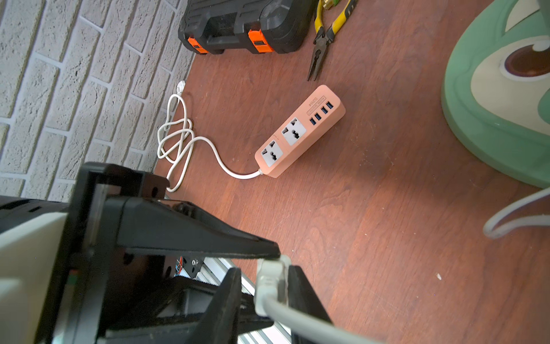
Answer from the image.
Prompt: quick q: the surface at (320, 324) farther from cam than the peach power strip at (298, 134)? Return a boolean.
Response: false

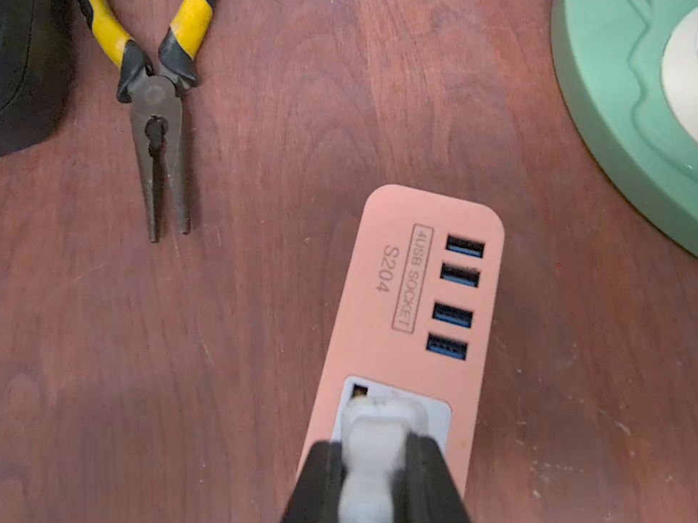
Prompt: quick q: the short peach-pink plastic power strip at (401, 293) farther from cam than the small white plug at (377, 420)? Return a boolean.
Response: true

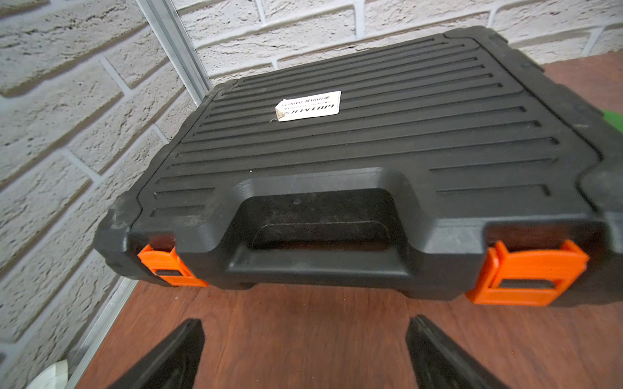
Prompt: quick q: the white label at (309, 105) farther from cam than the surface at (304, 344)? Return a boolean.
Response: true

